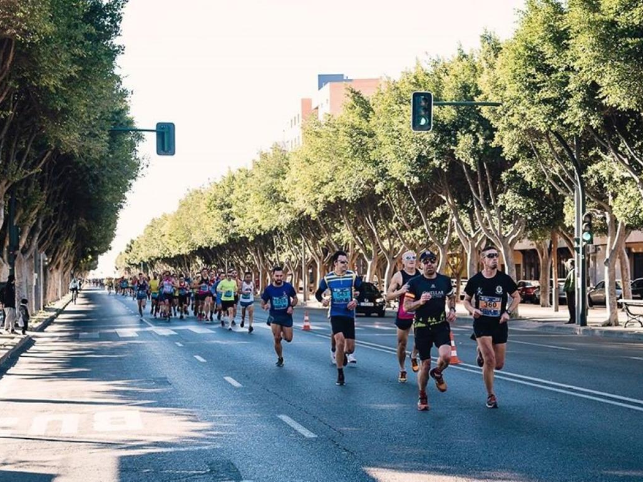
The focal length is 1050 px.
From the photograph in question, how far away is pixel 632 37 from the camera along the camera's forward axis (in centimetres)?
2307

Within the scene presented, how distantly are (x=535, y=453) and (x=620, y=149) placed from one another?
21.7 metres

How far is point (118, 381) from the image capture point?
16.2 metres

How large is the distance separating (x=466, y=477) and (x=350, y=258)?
6069cm

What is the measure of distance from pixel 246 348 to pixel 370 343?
9.96 feet

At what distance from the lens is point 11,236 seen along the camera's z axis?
3176 cm

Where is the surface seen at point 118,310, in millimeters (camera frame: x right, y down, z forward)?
(-10974, 3765, 56677)

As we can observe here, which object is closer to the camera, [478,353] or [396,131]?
[478,353]

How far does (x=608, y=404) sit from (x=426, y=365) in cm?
223

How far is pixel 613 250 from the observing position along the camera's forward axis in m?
33.3

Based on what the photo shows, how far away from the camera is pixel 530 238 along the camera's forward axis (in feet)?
155

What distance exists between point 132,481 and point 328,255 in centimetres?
6742

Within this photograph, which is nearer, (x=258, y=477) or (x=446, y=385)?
(x=258, y=477)

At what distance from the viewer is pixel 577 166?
3040cm

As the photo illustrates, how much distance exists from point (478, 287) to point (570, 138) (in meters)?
20.4

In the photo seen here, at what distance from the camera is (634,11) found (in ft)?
74.0

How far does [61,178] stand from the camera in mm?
40212

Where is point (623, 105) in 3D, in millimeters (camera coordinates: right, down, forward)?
(6712, -3009, 23370)

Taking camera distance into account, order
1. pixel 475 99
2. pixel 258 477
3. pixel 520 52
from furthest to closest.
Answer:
pixel 475 99 → pixel 520 52 → pixel 258 477

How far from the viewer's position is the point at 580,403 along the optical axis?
12363mm

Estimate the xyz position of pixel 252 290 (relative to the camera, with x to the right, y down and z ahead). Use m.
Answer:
(-1.97, 1.40, 29.87)

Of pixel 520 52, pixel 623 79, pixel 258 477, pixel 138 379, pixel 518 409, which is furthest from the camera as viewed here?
pixel 520 52

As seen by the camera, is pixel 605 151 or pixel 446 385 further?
pixel 605 151
